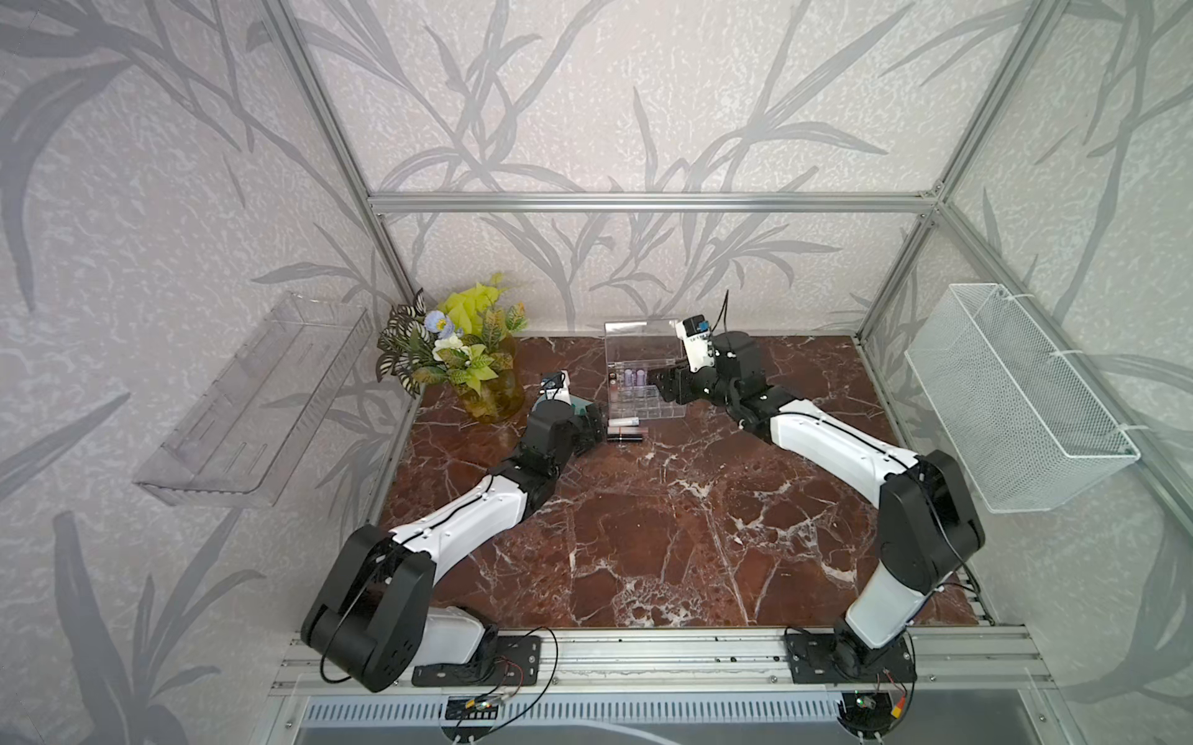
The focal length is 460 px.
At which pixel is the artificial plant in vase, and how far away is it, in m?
(465, 342), 0.905 m
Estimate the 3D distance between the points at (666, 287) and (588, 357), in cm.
26.9
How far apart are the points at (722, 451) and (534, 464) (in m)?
0.490
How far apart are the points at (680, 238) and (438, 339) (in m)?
0.574
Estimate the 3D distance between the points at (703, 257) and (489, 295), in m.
0.504
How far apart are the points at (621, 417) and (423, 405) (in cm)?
47.9
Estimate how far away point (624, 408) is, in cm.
108.2
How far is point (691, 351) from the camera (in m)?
0.785
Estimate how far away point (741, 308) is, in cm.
122.1
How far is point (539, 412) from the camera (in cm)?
66.7
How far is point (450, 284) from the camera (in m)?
1.141
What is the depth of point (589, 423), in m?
0.776
